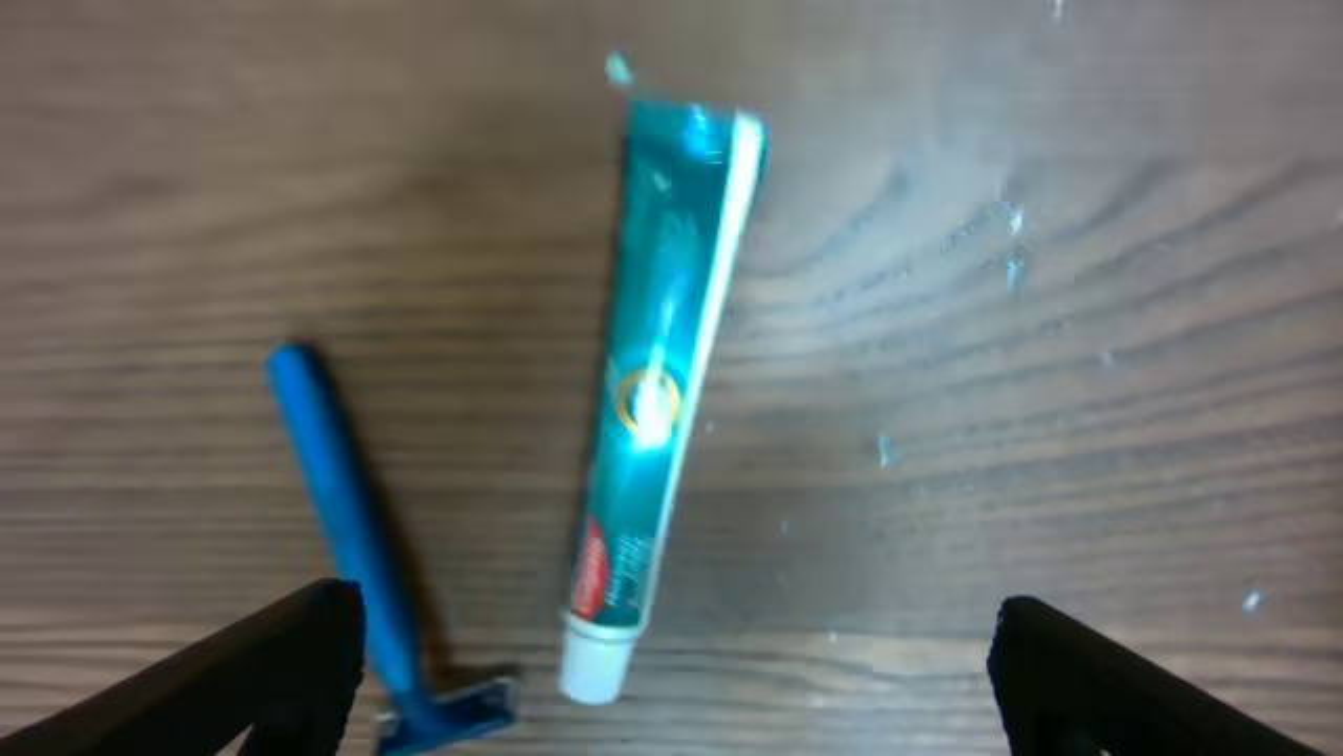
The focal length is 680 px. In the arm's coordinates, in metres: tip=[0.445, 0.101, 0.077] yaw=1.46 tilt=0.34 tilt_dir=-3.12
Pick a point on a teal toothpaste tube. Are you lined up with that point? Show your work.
Teal toothpaste tube: pixel (662, 389)
Going straight down, the gripper lands at: (685, 483)
Offset right in the image ≈ -0.006 m
Offset up in the image ≈ 0.024 m
Image right, in the arm's axes = (cos(yaw), sin(yaw)) = (cos(1.46), sin(1.46)) = (0.111, 0.994)
Image up, in the arm's axes = (-sin(yaw), cos(yaw)) = (-0.994, 0.111)
Move = offset right × image right + offset up × image up = -0.006 × (0.111, 0.994) + 0.024 × (-0.994, 0.111) = (-0.025, -0.003) m
Target = tip + move = (0.445, 0.101) + (-0.025, -0.003) = (0.420, 0.098) m
Length of the move = √((-0.025)² + (-0.003)²) = 0.025 m
Lined up (within 0.02 m)? 0.025 ≥ 0.02, so no
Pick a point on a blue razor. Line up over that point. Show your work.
Blue razor: pixel (359, 534)
Going straight down, the gripper lands at: (685, 483)
Offset right in the image ≈ -0.082 m
Offset up in the image ≈ -0.015 m
Image right, in the arm's axes = (cos(yaw), sin(yaw)) = (cos(1.46), sin(1.46)) = (0.111, 0.994)
Image up, in the arm's axes = (-sin(yaw), cos(yaw)) = (-0.994, 0.111)
Move = offset right × image right + offset up × image up = -0.082 × (0.111, 0.994) + (-0.015) × (-0.994, 0.111) = (0.006, -0.083) m
Target = tip + move = (0.445, 0.101) + (0.006, -0.083) = (0.451, 0.018) m
Length of the move = √(0.006² + (-0.083)²) = 0.083 m
Lined up already (within 0.02 m)? 0.083 ≥ 0.02, so no
